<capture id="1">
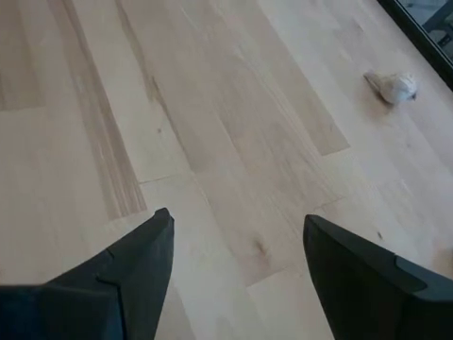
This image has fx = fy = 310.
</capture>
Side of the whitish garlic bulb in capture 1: right.
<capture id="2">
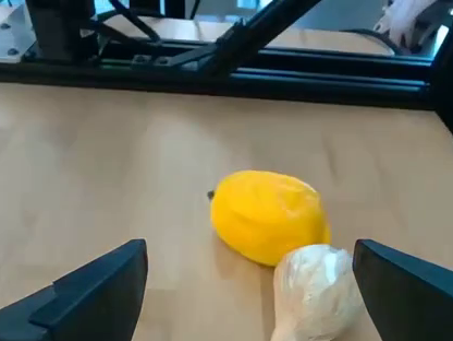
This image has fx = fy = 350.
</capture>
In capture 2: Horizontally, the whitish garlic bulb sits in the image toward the right.
